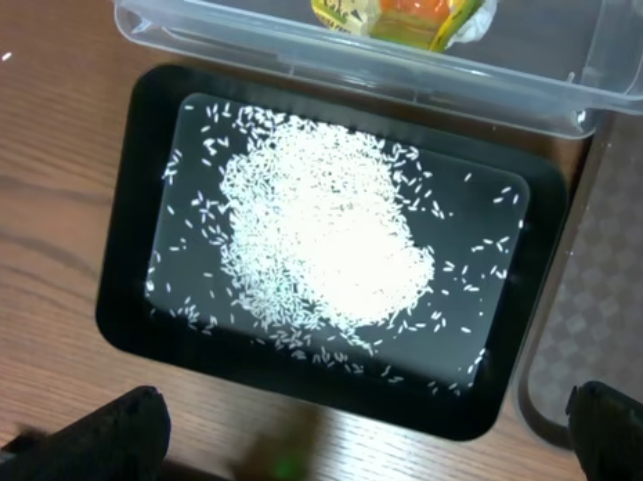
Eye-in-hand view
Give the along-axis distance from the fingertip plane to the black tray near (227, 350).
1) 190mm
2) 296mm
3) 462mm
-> 1
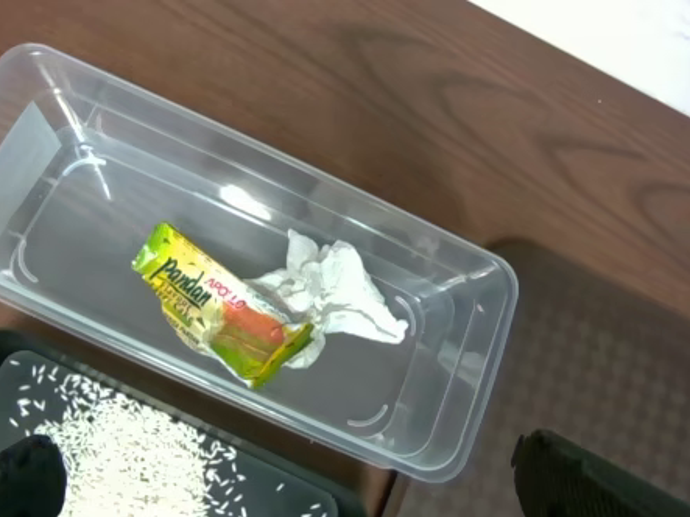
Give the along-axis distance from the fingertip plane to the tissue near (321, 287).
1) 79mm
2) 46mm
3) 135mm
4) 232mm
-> 4
